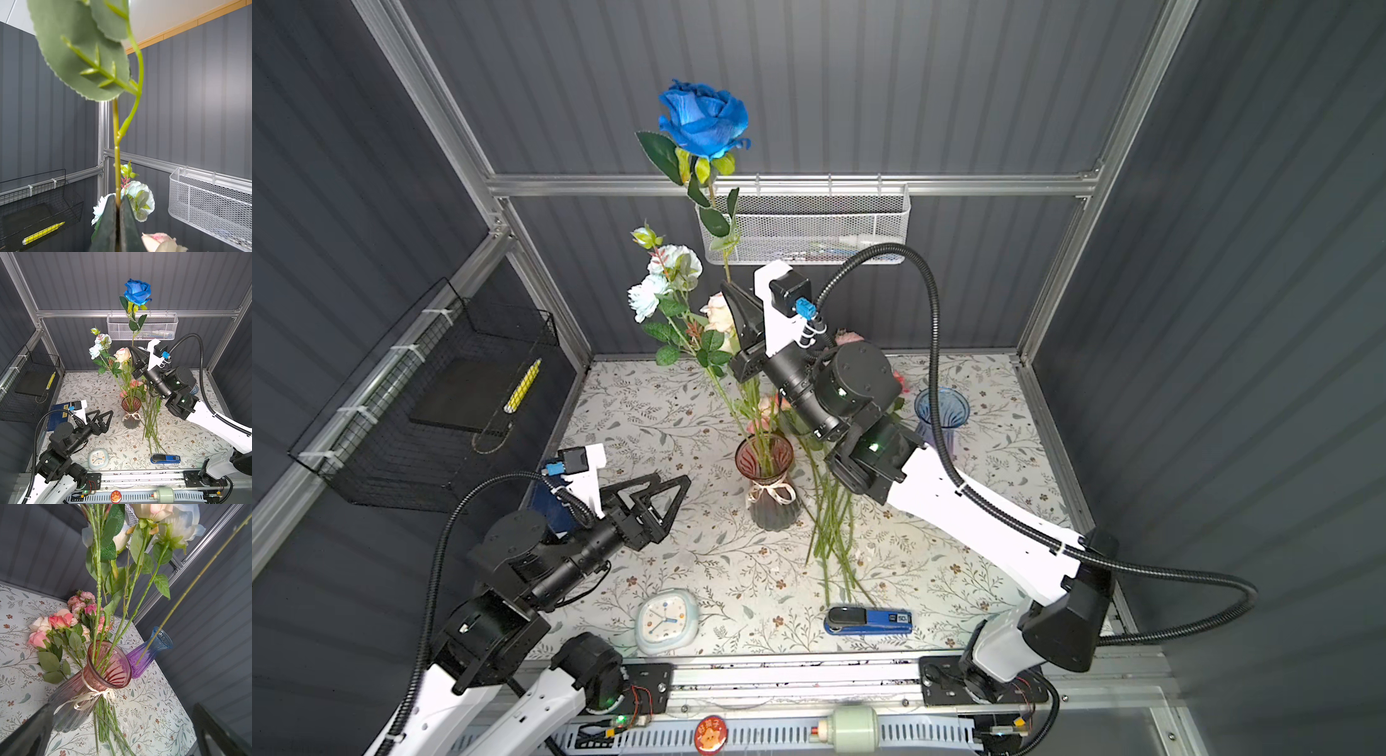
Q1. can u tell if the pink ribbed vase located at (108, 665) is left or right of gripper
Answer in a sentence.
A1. I'd say left.

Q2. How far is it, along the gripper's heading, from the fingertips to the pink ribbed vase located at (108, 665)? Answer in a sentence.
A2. That'd be 0.182 m.

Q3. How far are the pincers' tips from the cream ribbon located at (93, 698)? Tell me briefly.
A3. 0.196 m away.

